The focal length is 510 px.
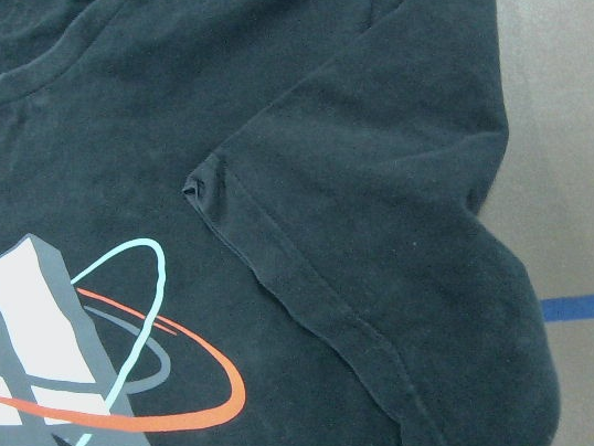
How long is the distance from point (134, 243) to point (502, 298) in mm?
175

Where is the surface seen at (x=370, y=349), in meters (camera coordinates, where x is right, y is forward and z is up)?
(0.032, 0.222, -0.054)

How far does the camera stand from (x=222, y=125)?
254 millimetres

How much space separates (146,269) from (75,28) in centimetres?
13.6

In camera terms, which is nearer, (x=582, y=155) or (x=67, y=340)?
(x=582, y=155)

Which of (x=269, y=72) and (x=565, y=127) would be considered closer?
(x=565, y=127)

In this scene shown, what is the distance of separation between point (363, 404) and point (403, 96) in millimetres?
140

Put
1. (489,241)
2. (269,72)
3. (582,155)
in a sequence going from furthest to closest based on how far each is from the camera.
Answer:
(269,72)
(582,155)
(489,241)

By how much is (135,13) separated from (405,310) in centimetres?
20.3

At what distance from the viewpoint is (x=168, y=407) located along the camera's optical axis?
0.252 m

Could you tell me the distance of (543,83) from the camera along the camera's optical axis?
22.8 cm

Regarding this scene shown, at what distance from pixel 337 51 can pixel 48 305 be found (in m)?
0.199

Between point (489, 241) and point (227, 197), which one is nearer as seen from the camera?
point (489, 241)

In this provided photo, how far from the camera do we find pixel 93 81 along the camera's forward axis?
10.58 inches

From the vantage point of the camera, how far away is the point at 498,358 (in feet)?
0.634

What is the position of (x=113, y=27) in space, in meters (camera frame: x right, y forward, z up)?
(-0.098, 0.267, 0.104)

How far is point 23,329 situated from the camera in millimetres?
270

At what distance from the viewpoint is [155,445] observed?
25.2 cm

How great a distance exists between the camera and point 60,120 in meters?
0.272

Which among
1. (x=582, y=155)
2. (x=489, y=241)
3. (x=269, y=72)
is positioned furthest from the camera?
(x=269, y=72)

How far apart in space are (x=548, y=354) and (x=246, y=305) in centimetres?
13.0

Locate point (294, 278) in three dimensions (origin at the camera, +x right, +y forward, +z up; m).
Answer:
(-0.001, 0.233, -0.025)

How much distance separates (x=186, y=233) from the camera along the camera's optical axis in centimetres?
25.6
